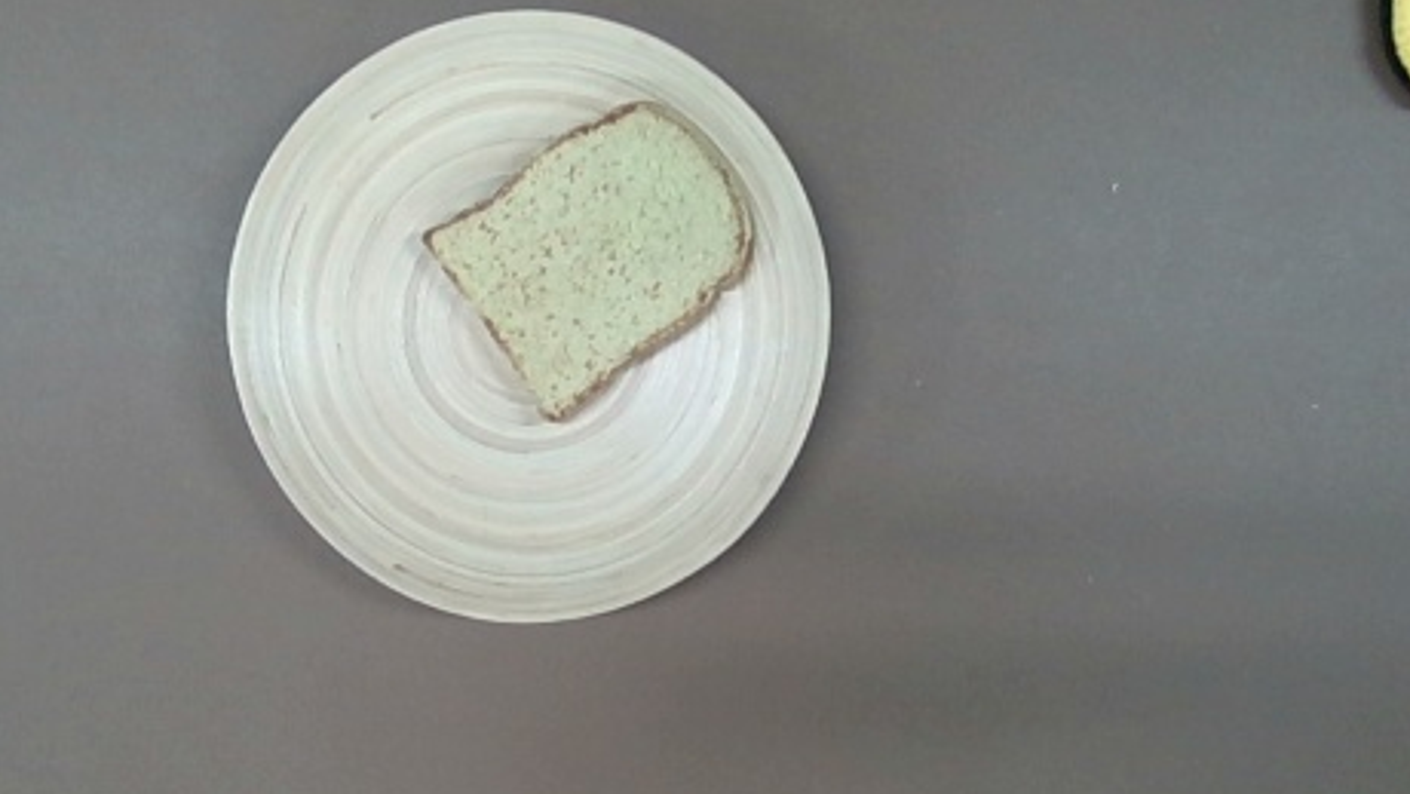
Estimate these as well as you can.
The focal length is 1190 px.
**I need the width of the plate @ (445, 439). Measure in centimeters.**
29.8 centimeters, roughly.

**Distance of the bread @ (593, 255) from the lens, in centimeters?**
Roughly 59.1 centimeters from the viewpoint.

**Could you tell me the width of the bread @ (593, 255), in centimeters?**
I'd put it at 14.4 centimeters.

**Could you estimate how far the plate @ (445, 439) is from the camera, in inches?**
I'd say 24.7 inches.

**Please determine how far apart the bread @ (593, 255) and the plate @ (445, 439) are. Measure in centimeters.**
About 12.2 centimeters apart.

